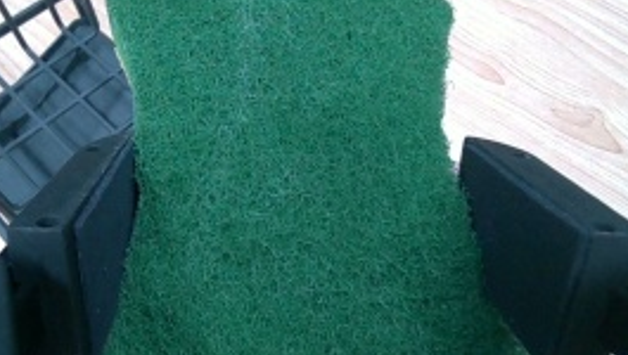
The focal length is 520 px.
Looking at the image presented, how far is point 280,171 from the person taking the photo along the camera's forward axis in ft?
0.269

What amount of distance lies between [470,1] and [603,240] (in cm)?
28.9

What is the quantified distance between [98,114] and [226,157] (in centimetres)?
16.9

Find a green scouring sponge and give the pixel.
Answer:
(287, 199)

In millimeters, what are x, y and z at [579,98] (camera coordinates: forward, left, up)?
(294, -143, 44)

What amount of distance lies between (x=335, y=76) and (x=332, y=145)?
0.038 ft

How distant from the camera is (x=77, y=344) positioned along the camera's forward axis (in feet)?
0.220

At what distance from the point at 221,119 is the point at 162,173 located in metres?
0.014

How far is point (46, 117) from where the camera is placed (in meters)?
0.228

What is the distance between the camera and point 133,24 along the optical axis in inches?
3.34

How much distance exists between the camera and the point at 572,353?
0.076 m

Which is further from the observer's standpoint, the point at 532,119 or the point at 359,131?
the point at 532,119

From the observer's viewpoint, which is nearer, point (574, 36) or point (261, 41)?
point (261, 41)

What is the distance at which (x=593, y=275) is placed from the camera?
0.072m

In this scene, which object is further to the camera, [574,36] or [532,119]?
[574,36]

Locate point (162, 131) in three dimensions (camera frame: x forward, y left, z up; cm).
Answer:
(8.4, 2.6, 0.8)

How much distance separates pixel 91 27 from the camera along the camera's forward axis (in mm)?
237

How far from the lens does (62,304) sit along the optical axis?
6.5 cm
